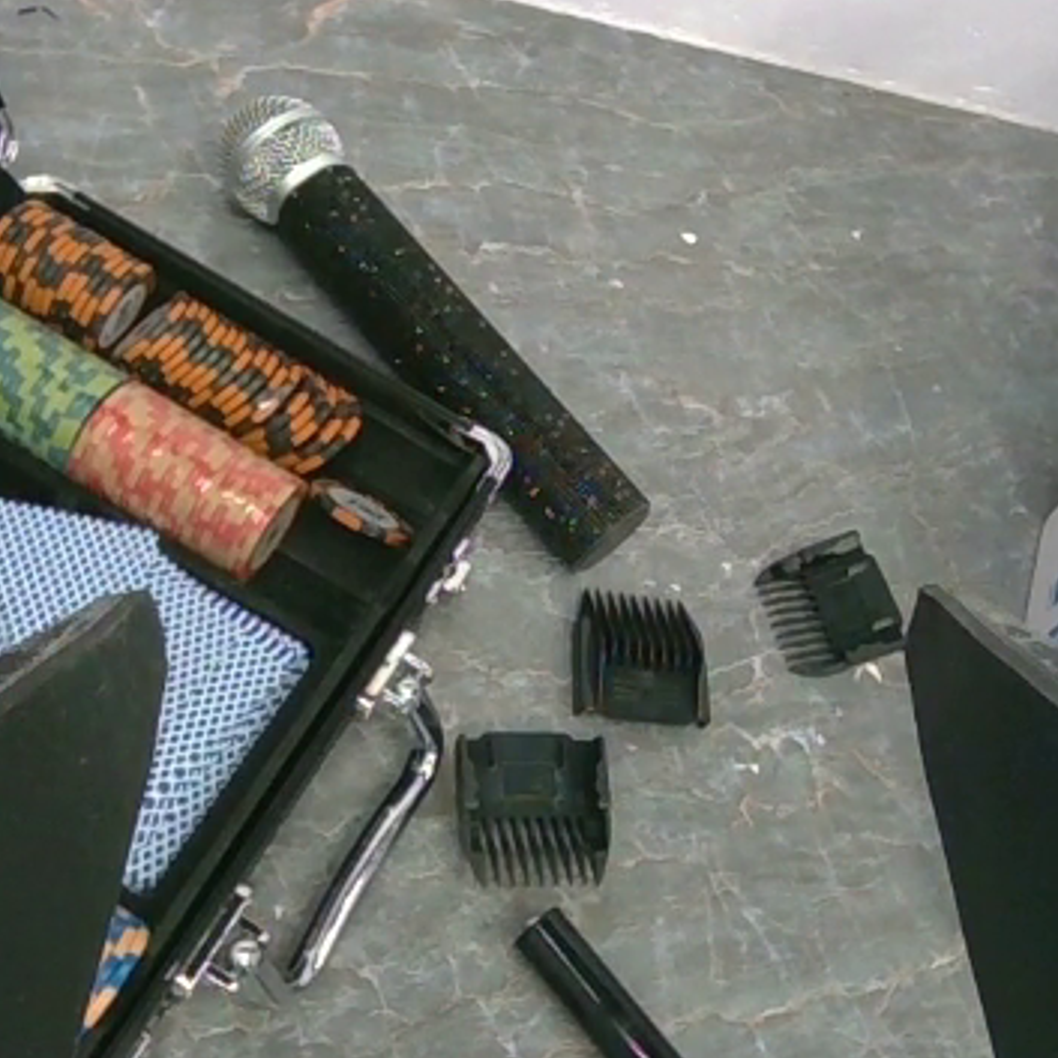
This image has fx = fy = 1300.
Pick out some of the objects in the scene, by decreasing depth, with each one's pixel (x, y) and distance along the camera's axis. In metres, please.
1. black microphone: [286, 166], 0.507 m
2. black clipper guard comb: [831, 609], 0.507 m
3. black clipper guard comb: [633, 657], 0.465 m
4. poker chip stack: [289, 415], 0.444 m
5. black clipper guard comb: [531, 807], 0.422 m

